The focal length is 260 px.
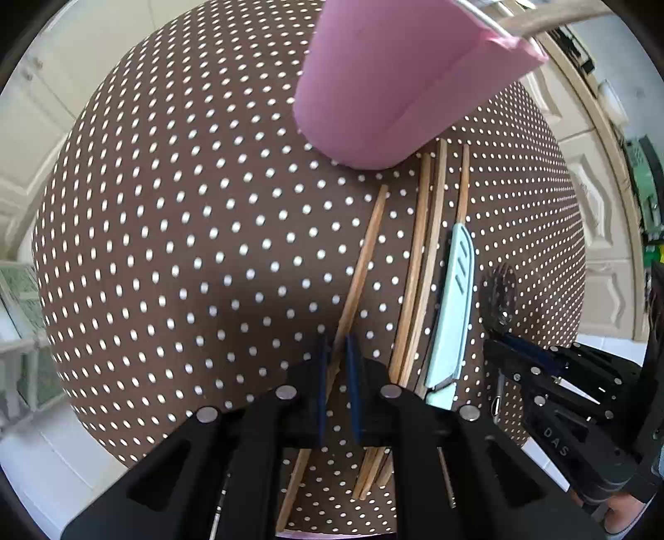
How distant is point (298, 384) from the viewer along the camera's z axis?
87 millimetres

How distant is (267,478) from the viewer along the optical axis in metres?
0.044

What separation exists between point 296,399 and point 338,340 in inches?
2.52

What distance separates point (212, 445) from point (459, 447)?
0.068 metres

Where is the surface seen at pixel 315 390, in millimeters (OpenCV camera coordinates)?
(-6, 39, 83)

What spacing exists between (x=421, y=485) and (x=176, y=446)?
62mm

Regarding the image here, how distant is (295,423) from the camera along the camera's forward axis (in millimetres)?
68

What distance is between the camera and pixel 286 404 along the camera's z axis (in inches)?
2.84

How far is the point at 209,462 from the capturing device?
4.7cm

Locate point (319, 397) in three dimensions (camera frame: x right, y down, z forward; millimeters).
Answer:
(-4, 40, 80)

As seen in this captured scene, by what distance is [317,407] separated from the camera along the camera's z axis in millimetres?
75

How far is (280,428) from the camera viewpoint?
6.5cm

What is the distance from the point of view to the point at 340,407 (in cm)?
14.1

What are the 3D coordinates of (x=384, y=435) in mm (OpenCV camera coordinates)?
(15, 47, 65)

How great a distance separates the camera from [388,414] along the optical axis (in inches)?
2.80
